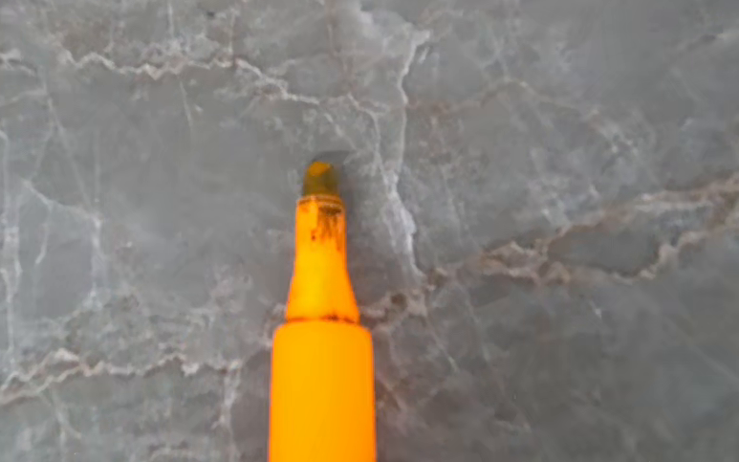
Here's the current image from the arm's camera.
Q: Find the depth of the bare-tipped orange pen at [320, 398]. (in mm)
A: 88 millimetres
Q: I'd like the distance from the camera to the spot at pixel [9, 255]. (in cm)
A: 11 centimetres
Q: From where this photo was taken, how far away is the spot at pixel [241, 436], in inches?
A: 4 inches
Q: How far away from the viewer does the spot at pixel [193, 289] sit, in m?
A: 0.11 metres
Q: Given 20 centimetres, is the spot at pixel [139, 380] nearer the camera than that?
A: yes
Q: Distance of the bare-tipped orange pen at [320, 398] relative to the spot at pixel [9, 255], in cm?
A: 6 centimetres
